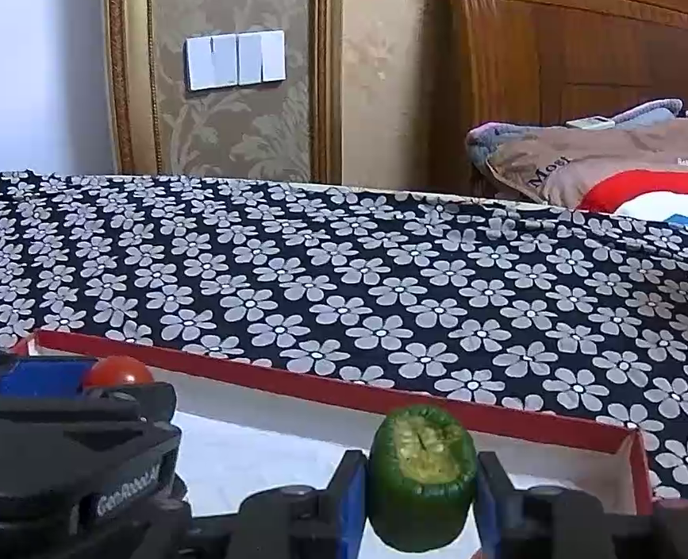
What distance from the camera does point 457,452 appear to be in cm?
13.3

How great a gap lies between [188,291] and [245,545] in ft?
1.19

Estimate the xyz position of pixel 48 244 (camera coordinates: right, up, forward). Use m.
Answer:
(-0.283, 0.037, 0.514)

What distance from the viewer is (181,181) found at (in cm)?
65.3

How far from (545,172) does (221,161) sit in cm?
56.8

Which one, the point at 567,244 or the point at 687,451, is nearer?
the point at 687,451

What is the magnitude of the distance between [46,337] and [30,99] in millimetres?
809

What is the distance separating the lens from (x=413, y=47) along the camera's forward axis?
3.797ft

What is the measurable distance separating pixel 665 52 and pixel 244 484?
160.6cm

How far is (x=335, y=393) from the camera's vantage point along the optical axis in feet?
0.86

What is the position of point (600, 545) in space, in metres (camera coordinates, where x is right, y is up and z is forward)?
(0.035, -0.038, 0.072)

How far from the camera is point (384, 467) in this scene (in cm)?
13.0

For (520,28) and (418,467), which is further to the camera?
(520,28)

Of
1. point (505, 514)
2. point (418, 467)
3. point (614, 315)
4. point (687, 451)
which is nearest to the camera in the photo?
point (505, 514)

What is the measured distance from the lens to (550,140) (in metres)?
1.06

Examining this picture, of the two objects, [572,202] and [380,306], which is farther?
[572,202]

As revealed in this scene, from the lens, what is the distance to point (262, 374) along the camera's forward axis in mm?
271

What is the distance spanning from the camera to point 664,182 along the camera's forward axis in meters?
0.94

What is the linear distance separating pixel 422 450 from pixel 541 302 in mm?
289

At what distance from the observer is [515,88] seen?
1.16 meters

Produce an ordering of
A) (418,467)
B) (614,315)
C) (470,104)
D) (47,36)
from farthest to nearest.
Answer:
(470,104) > (47,36) > (614,315) > (418,467)

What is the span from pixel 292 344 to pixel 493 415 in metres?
0.15

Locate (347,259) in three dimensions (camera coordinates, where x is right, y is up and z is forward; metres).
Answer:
(0.003, 0.016, 0.459)
